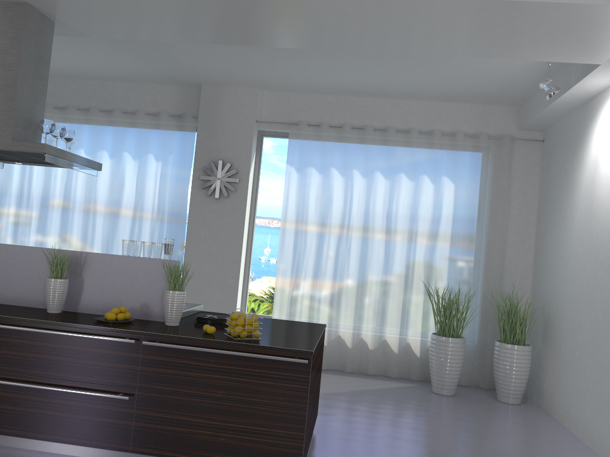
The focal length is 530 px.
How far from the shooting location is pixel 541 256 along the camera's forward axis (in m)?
6.21

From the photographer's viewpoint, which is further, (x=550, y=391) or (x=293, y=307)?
(x=293, y=307)

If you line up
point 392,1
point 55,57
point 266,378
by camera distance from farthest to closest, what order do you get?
1. point 55,57
2. point 392,1
3. point 266,378

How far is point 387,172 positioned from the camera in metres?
6.62

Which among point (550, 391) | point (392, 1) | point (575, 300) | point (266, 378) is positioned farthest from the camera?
point (550, 391)

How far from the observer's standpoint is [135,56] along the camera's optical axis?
607 cm

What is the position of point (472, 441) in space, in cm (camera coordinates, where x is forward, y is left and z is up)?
(442, -140, -179)

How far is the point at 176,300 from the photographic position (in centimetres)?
366

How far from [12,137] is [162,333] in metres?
2.07

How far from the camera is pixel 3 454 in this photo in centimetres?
335

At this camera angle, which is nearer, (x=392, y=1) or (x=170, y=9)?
(x=392, y=1)

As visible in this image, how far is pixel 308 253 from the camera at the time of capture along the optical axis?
6719 millimetres

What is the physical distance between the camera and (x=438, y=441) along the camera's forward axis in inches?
171

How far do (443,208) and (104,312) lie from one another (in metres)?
4.30

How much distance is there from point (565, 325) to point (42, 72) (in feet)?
17.7

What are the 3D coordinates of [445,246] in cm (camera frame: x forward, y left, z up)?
(654, -174, -22)

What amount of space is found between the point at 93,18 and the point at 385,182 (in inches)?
148

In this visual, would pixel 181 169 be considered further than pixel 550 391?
Yes

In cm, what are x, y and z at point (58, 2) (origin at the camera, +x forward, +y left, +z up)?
(410, 191, 175)

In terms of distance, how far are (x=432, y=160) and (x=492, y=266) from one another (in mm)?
1499

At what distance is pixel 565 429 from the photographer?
5.01 metres

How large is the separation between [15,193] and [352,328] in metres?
4.84

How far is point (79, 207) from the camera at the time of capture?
7030 mm
